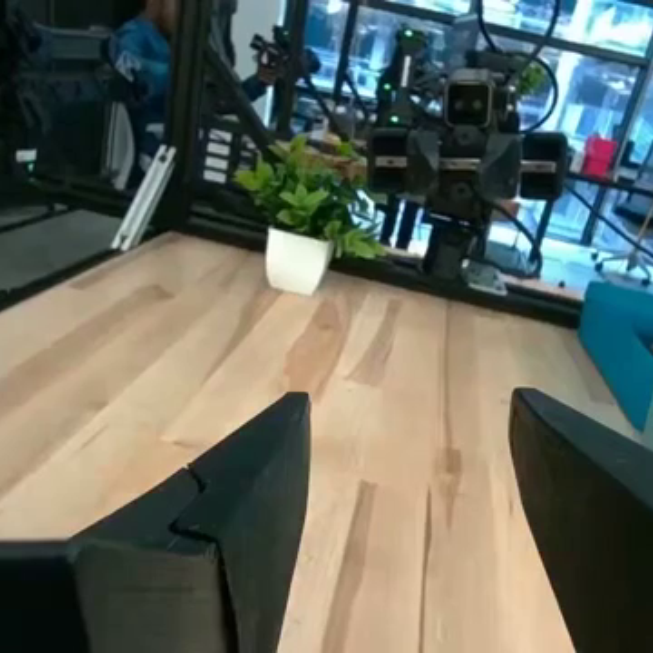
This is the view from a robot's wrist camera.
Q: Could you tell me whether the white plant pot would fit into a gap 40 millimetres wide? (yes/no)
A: no
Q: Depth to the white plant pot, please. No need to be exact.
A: 640 millimetres
